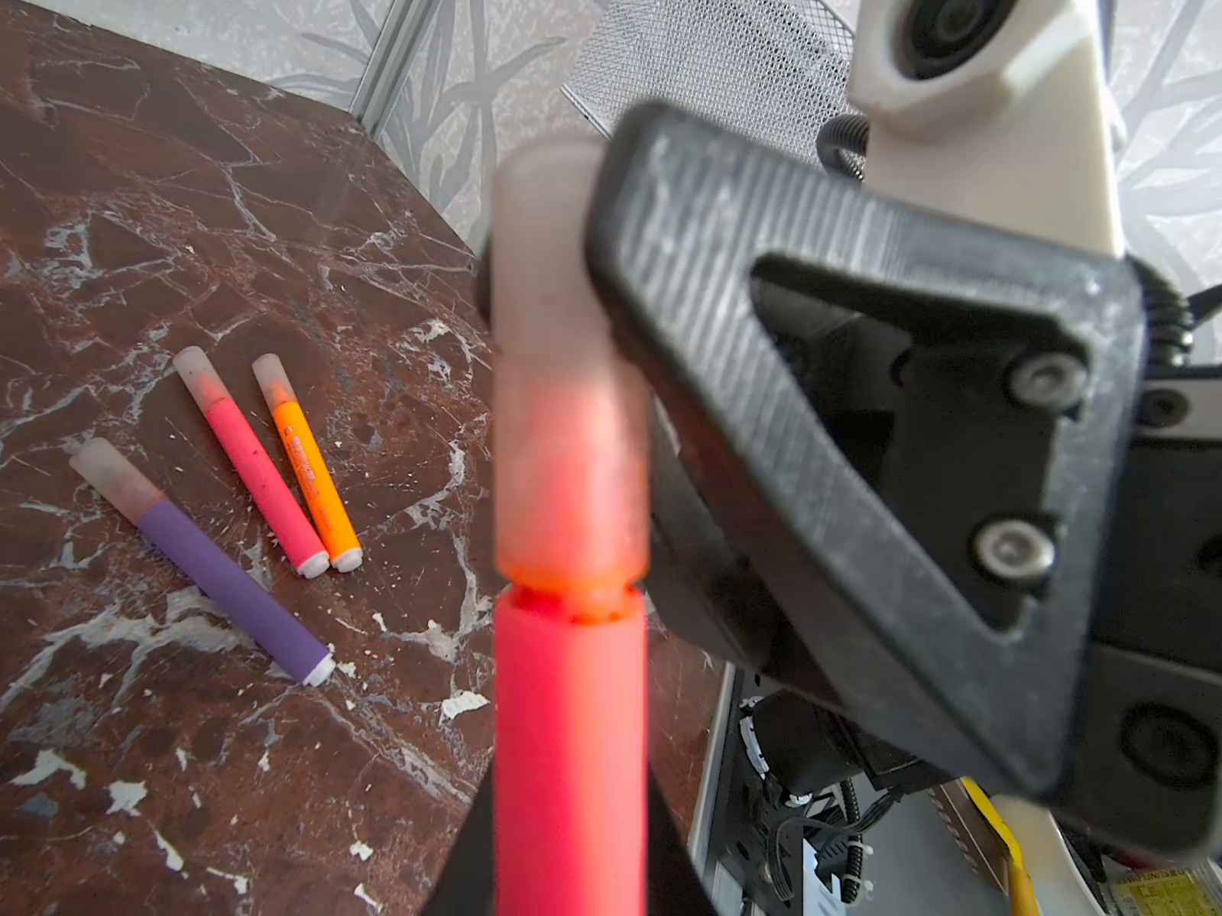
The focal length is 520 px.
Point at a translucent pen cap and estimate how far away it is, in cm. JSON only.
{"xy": [98, 462], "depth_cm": 21.1}
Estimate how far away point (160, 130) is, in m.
0.385
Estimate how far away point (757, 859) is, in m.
0.073
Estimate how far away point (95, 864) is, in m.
0.155
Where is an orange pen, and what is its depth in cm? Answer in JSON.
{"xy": [327, 509], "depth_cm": 26.7}
